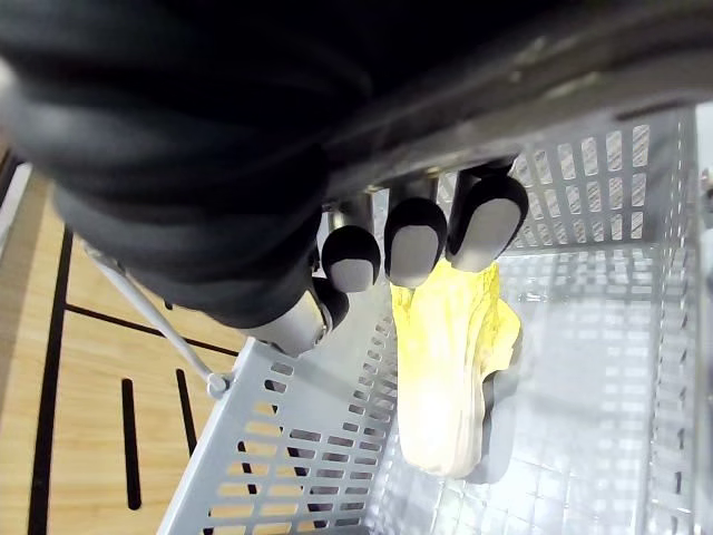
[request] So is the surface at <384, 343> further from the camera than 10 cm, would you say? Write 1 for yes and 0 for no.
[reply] 1
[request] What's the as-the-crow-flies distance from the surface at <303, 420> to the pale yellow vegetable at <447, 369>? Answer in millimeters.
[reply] 115 mm
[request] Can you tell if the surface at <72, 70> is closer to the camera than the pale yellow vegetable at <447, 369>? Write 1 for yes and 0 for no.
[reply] 1
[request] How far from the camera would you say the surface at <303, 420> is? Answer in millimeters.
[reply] 250 mm
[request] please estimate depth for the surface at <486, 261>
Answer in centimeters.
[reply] 11.1 cm
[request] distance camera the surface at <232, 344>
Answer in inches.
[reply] 30.9 in
